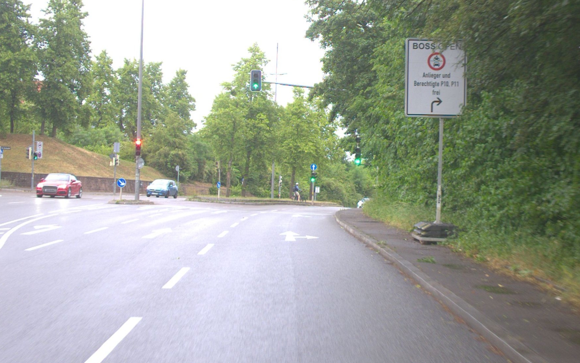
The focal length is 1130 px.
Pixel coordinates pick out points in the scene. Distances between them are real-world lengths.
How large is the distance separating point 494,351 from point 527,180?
10.1 m

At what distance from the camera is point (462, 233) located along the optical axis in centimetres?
2210

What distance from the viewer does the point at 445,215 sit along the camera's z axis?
24521 mm

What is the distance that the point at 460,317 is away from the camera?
11463 mm

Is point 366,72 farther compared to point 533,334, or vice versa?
point 366,72

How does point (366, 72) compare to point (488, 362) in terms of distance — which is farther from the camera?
point (366, 72)

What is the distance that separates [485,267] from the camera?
16723mm

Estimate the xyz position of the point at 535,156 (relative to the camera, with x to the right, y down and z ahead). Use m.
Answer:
(3.82, -0.38, 17.57)

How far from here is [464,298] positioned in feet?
40.4

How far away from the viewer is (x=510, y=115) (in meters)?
20.0

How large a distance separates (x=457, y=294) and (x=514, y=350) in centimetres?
383

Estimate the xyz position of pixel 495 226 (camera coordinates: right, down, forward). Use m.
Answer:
(3.34, 0.72, 18.38)

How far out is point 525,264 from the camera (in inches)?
627

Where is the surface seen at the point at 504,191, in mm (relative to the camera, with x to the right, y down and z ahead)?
(3675, 175, 19371)

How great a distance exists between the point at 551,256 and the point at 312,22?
31.4 m

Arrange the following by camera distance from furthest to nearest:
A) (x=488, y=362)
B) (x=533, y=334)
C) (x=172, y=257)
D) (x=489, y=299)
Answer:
(x=172, y=257) → (x=489, y=299) → (x=533, y=334) → (x=488, y=362)

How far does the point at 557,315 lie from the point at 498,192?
8779mm

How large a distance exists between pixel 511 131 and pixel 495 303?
8.06 meters

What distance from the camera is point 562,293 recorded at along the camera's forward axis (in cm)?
1310

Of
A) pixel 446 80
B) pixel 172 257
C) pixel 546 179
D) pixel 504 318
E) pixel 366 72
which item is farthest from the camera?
pixel 366 72

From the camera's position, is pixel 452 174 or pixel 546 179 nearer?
pixel 546 179

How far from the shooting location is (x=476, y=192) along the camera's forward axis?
22.8 meters

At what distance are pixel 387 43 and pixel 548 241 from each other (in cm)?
2884
